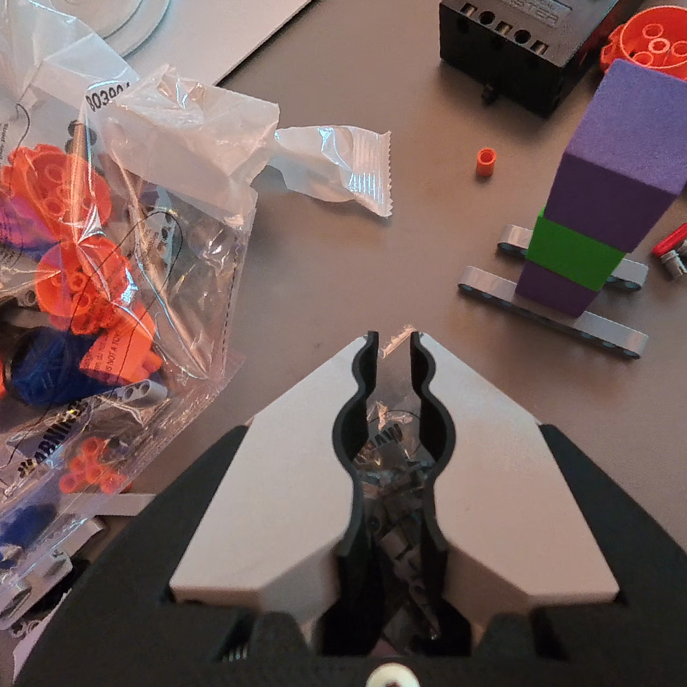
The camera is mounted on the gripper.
**Question:** Find the distance between the point at [296, 182] and the camera.
**Answer:** 20.4 cm

**Question:** Give me the depth of the point at [369, 180].
**Answer:** 19.3 cm

**Question:** How far does the point at [433, 138] lie from the point of view of this shot?
**Answer:** 19.6 cm

**Question:** What's the z-distance of the point at [482, 37] from the camera?
**Answer:** 18.0 cm

**Question:** Say how far the point at [482, 37] is from the point at [554, 85].
**Answer:** 3.5 cm

**Question:** Estimate how far from the lens the point at [554, 85] is.
**Answer:** 17.0 cm

**Question:** I'd like the distance from the camera to the point at [298, 449].
**Answer:** 8.9 cm

**Question:** Estimate the distance from the camera to the point at [9, 520].
**Answer:** 16.9 cm

